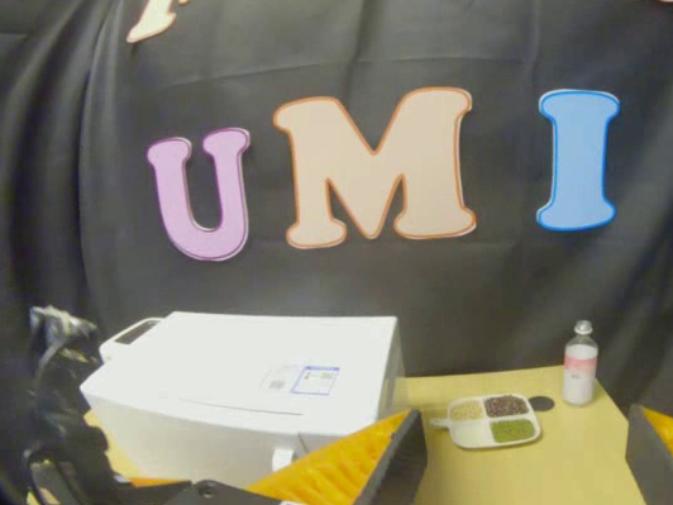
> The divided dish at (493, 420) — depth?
Estimated at 0.613 m.
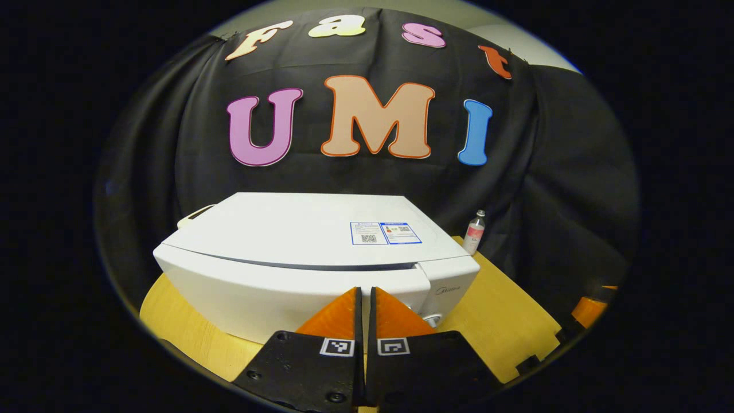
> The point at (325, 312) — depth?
Estimated at 0.096 m.
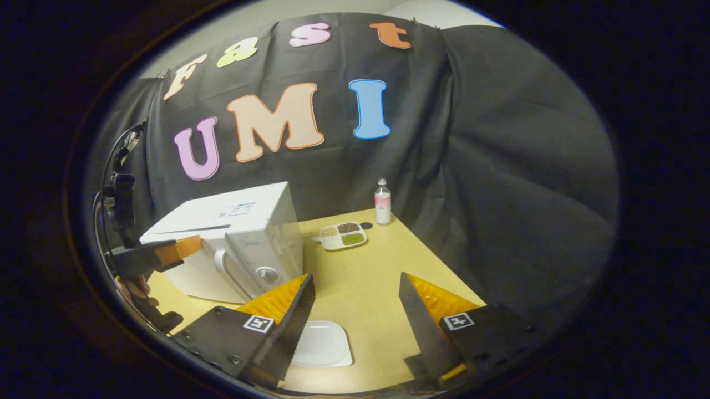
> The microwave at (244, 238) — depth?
Estimated at 0.251 m.
